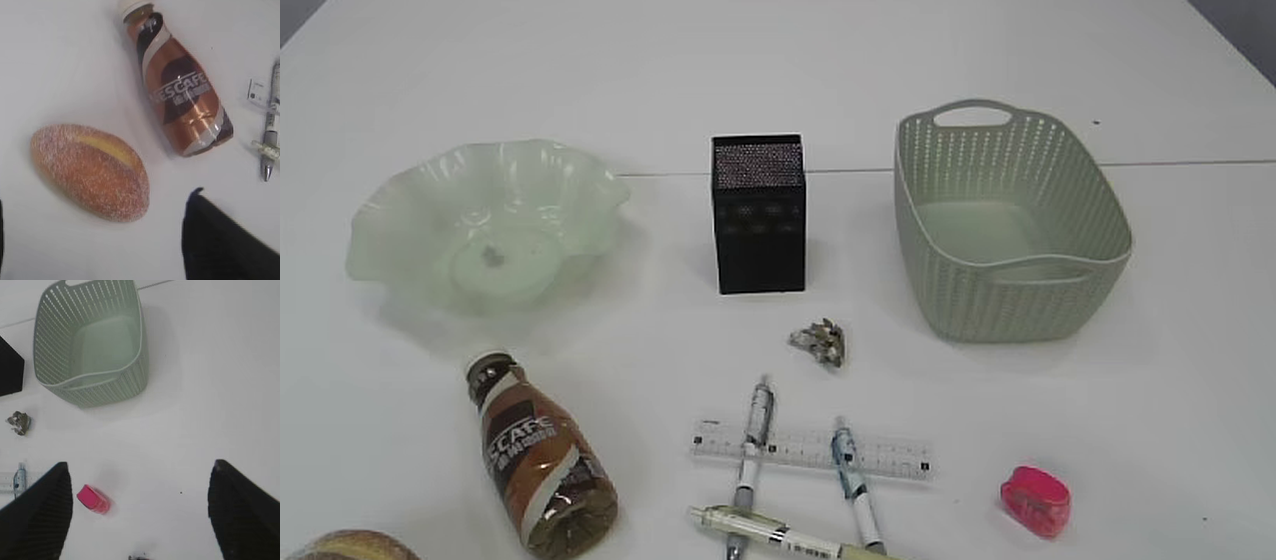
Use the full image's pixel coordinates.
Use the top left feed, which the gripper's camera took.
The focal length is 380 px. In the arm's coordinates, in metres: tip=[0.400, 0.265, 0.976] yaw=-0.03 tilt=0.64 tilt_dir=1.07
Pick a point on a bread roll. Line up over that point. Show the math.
Bread roll: at (91, 171)
Spot straight below the gripper: (9, 206)
Gap right in the image ≈ 0.051 m
Gap up in the image ≈ 0.027 m
Image right, in the arm's axes = (cos(yaw), sin(yaw)) = (cos(-0.03), sin(-0.03)) = (1.000, -0.030)
Image up, in the arm's axes = (-sin(yaw), cos(yaw)) = (0.030, 1.000)
Move = gap right * image right + gap up * image up = 0.051 * (1.000, -0.030) + 0.027 * (0.030, 1.000) = (0.052, 0.025) m
New position = tip + move = (0.400, 0.265) + (0.052, 0.025) = (0.452, 0.290) m
Distance to move = sqrt(0.052^2 + 0.025^2) = 0.058 m
Lined up to begin with (within 0.02 m)? 0.058 >= 0.02, so no
